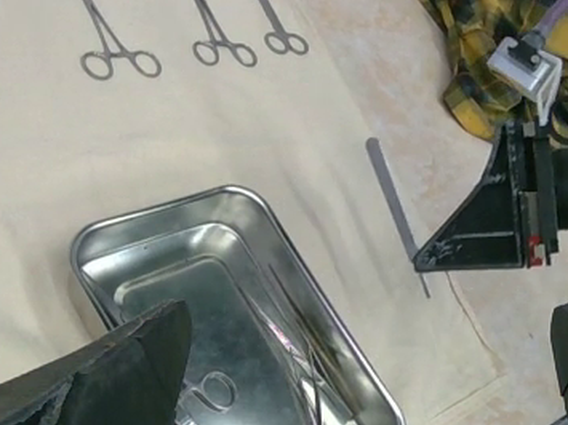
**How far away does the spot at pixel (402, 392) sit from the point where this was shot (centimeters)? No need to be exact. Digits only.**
51

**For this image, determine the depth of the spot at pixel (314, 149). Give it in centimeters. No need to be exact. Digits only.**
62

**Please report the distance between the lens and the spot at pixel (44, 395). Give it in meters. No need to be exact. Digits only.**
0.09

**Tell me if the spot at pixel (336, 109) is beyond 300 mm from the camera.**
Yes.

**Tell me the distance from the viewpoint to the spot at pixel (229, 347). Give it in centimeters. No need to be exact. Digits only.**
47

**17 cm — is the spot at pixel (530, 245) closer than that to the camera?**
No.

